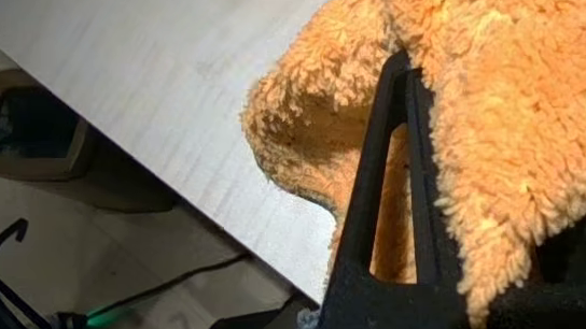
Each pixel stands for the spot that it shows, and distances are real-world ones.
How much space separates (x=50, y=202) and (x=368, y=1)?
145.4 cm

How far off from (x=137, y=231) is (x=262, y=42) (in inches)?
40.85

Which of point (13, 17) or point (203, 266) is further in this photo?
point (203, 266)

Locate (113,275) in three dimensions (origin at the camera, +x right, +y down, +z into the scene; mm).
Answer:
(-339, 212, 1455)

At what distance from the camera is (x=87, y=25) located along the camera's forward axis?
1.744 feet

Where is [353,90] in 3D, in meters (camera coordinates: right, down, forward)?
(0.012, -0.014, 0.132)

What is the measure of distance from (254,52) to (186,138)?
0.072 meters

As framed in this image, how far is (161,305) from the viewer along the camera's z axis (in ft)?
4.636

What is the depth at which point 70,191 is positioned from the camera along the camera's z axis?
53.12 inches

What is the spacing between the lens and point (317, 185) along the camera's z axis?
173 mm

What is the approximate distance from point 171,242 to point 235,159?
99.5cm

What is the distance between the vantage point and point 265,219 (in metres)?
0.441

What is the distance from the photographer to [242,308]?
1.331m

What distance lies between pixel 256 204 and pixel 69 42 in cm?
20.0

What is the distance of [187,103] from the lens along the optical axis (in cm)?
48.4

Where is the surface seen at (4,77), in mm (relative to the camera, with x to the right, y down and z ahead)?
(-515, -162, 1352)

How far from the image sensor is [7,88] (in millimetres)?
1346

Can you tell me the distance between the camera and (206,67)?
48.6 cm

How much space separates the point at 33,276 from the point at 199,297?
34.1 centimetres
